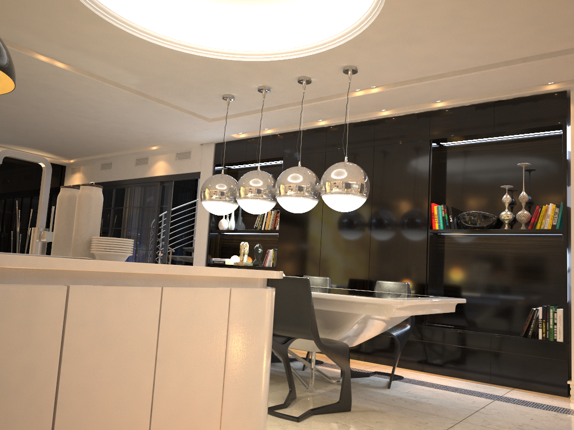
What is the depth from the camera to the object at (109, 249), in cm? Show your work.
Opposite edges: (90, 247), (133, 250)
Physical size parallel to the image plane ≈ 11.7 cm
Size in the image = sqrt((133 - 90)^2 + (250 - 247)^2) = 43 px
Focal length ≈ 500 px
Depth = focal length * physical size / size in the image = 500 * 11.7 / 43 = 136.0 cm
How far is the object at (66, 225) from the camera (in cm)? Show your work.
Opposite edges: (69, 185), (59, 256)
Physical size parallel to the image plane ≈ 21.0 cm
Size in the image = sqrt((69 - 59)^2 + (256 - 185)^2) = 72 px
Depth = focal length * physical size / size in the image = 500 * 21.0 / 72 = 145.8 cm
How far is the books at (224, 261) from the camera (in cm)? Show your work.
Opposite edges: (211, 260), (233, 262)
Physical size parallel to the image plane ≈ 29.5 cm
Size in the image = sqrt((233 - 211)^2 + (262 - 260)^2) = 22 px
Depth = focal length * physical size / size in the image = 500 * 29.5 / 22 = 670.5 cm
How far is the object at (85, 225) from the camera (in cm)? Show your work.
Opposite edges: (91, 184), (83, 257)
Physical size parallel to the image plane ≈ 20.7 cm
Size in the image = sqrt((91 - 83)^2 + (257 - 184)^2) = 73 px
Depth = focal length * physical size / size in the image = 500 * 20.7 / 73 = 141.8 cm
